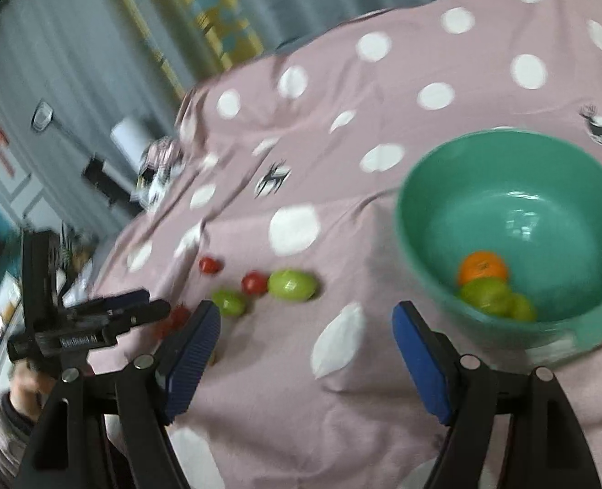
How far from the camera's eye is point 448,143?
23.0 cm

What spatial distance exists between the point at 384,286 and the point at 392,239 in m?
0.06

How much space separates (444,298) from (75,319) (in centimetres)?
27.7

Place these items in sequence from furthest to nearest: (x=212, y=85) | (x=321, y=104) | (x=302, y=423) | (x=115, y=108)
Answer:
1. (x=115, y=108)
2. (x=212, y=85)
3. (x=321, y=104)
4. (x=302, y=423)

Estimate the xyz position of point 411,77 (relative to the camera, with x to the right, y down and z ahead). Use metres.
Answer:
(0.218, -0.329, 0.454)

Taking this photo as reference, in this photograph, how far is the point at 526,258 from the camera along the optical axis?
0.645 feet

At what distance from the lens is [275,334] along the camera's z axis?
271 millimetres

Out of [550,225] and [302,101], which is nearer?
[550,225]

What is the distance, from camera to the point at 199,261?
0.38 metres

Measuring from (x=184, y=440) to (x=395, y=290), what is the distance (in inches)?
8.97

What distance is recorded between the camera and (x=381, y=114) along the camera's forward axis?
0.47m

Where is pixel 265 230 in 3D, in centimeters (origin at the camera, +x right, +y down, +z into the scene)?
(-4.7, -1.8, 37.1)

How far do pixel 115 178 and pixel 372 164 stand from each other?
1428 mm

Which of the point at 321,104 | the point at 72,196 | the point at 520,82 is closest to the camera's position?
the point at 520,82

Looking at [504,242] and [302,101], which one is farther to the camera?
[302,101]

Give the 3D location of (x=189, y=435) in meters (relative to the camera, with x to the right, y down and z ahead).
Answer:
(-0.095, 0.163, 0.184)

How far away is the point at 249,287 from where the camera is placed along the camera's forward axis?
0.31 m

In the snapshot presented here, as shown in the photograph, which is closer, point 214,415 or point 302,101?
point 214,415

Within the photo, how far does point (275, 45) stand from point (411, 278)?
3.233ft

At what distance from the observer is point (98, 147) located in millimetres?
1299

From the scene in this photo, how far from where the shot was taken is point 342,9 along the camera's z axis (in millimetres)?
693

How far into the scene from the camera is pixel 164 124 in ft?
3.76

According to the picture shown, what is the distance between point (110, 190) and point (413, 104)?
1478 millimetres
